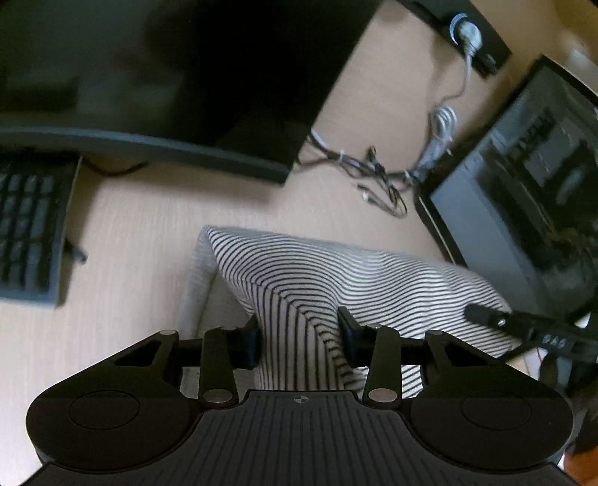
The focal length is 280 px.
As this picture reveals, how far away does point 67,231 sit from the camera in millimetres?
183

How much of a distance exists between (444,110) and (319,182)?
27.0cm

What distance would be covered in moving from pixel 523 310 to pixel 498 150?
0.865ft

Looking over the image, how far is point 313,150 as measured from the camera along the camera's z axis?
0.43 meters

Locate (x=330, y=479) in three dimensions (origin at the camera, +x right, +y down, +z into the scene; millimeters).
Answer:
(5, 41, 37)

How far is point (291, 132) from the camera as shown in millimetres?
195

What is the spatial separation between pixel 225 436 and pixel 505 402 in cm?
6.6

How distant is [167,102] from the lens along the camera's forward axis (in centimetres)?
15.1

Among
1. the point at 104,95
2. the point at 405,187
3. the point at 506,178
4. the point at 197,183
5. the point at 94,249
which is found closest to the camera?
the point at 104,95

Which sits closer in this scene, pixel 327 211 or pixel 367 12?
pixel 367 12

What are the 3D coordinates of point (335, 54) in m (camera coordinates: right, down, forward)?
(0.021, -0.130, 0.154)

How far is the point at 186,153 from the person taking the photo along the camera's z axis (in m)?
0.18

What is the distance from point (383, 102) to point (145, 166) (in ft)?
1.23

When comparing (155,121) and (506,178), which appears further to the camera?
(506,178)

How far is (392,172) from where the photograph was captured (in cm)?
49.7

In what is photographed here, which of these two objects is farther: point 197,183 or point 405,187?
point 405,187

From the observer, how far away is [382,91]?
392 mm

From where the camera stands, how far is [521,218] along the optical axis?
1.096 feet

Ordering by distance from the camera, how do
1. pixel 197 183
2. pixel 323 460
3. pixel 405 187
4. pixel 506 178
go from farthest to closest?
1. pixel 405 187
2. pixel 506 178
3. pixel 197 183
4. pixel 323 460

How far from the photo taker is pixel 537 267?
0.30 m

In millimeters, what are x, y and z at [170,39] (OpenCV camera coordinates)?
(-81, -126, 119)

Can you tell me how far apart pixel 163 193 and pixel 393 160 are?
431 millimetres

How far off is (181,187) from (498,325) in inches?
12.88
